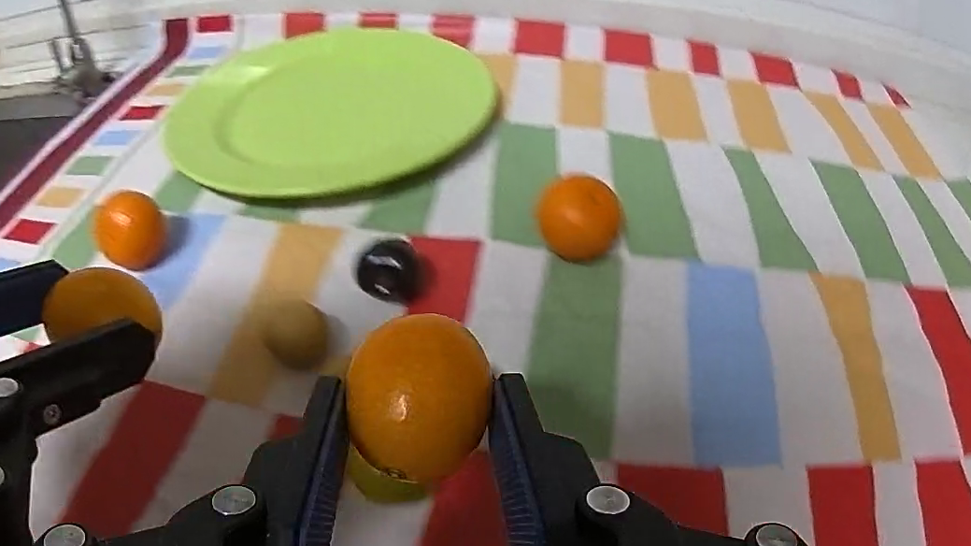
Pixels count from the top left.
From the camera's viewpoint, does the green plate at pixel <340, 110> sit closer or farther than the orange at pixel <418, 377>? -> farther
Does the orange at pixel <418, 377> span less than 0.012 m in width? -> no
Considering only the image's vertical axis, to reach the green plate at pixel <340, 110>, which way does the orange at pixel <418, 377> need to move? -> up
